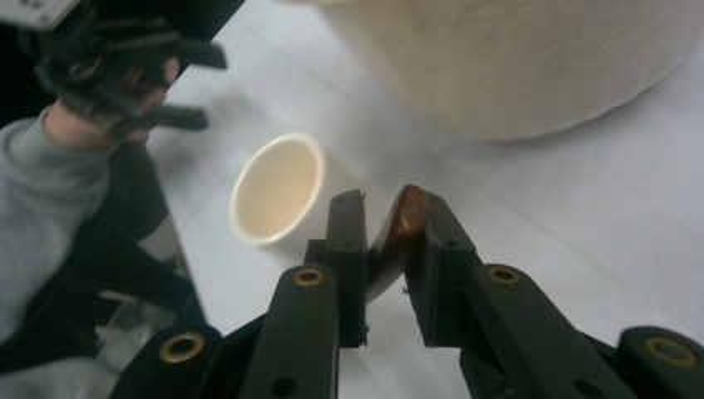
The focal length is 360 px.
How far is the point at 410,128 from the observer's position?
0.244m

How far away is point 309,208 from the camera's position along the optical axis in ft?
0.545

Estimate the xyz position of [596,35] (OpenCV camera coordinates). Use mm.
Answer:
(81, -54, 119)

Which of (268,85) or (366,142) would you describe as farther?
(268,85)

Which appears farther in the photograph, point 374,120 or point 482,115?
point 374,120

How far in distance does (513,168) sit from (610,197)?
0.149ft

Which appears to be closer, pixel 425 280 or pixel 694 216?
pixel 425 280

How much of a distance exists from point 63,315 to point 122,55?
1.059 feet

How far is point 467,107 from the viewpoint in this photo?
0.518 feet

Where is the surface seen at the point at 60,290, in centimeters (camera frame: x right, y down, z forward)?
(-33.1, 10.4, 40.7)

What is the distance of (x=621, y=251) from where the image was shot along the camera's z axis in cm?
15.2

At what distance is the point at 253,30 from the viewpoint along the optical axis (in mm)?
435

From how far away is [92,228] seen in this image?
0.403 m

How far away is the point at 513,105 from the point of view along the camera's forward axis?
0.149 m

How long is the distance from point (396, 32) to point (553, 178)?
0.110 m

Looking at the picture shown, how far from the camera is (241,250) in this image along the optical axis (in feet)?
0.943

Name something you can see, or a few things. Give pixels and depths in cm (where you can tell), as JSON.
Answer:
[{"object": "cup", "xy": [276, 187], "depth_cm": 21.6}, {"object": "handle", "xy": [407, 210]}]

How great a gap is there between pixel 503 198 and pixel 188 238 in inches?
10.84
